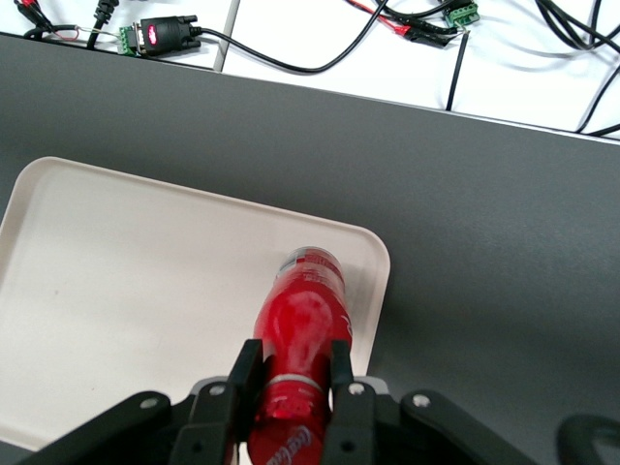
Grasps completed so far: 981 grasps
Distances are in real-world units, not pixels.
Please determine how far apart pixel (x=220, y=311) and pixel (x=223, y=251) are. 5.6 cm
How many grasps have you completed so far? 981 grasps
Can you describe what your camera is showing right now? My black gripper is around a red bottle with white lettering, above a cream tray on a dark grey surface, with black cables on a white surface behind.
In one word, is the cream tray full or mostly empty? Empty
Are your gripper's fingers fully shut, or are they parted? Parted, around an object
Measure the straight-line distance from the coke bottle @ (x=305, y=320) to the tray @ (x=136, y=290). 26.3 cm
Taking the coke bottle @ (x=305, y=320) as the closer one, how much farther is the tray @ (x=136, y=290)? 20.2 cm
